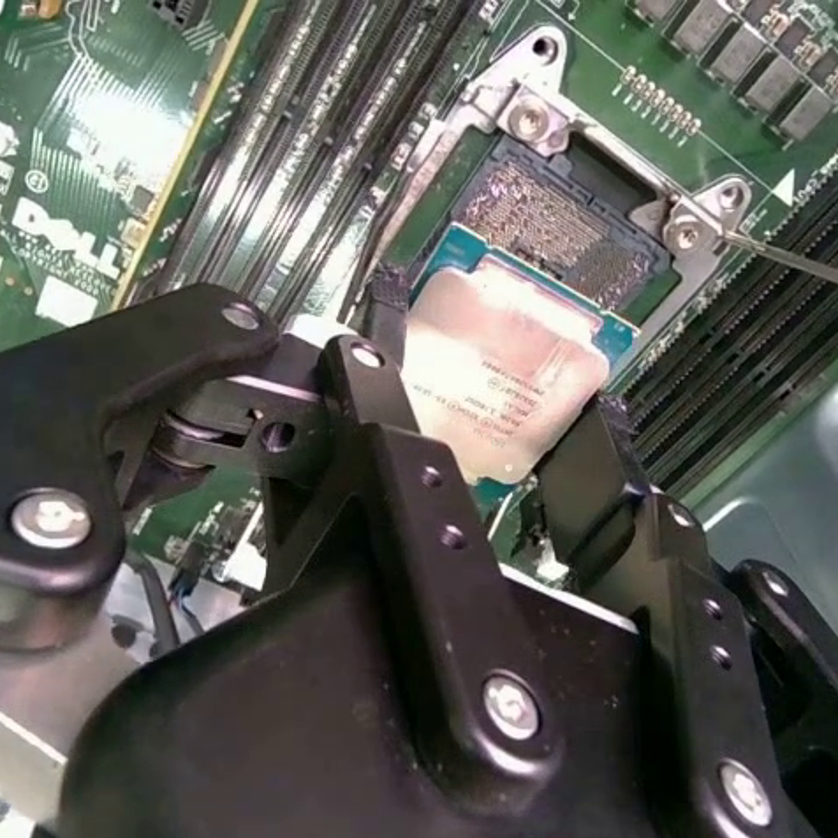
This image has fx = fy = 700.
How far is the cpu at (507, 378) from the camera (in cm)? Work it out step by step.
Physical span ≈ 4.2 cm
Edge pixels: (406, 317), (575, 419)
Apparent span = sqrt((575 - 406)^2 + (419 - 317)^2) = 197 px
Distance from the camera = focal length * physical span / apparent span = 700 * 4.2 / 197 = 14.9 cm
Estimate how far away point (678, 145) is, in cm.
15.7
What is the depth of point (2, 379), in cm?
7.2
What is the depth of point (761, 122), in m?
0.155
